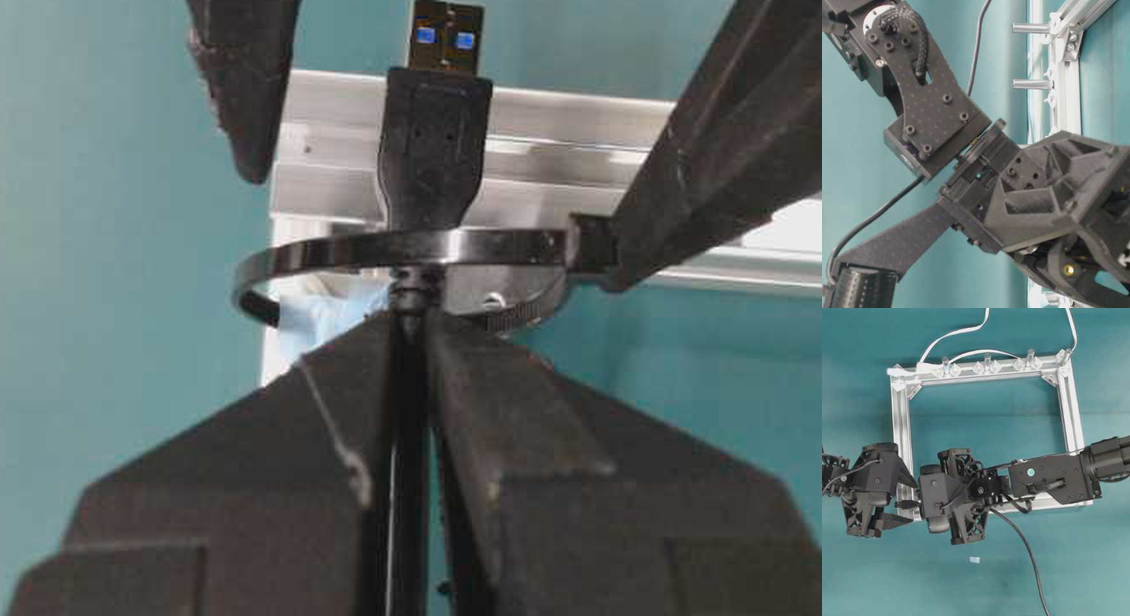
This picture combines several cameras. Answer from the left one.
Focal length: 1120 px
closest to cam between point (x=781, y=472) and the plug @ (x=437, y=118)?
the plug @ (x=437, y=118)
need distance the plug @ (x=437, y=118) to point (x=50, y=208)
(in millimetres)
approximately 105 mm
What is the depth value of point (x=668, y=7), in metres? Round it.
approximately 0.25 m
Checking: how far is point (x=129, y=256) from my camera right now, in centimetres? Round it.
approximately 23 cm
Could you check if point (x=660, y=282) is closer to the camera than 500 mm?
yes
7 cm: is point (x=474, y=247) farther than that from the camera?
yes
